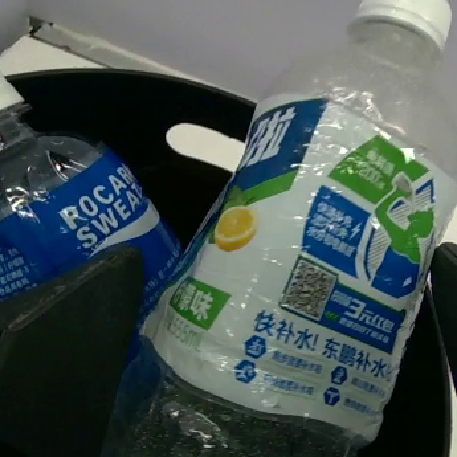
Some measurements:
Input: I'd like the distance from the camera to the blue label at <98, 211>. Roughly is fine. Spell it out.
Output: eighteen centimetres
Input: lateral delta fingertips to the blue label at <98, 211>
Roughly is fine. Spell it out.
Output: left seven centimetres
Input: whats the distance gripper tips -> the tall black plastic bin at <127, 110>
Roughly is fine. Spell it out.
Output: thirteen centimetres
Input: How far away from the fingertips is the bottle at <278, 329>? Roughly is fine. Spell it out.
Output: three centimetres
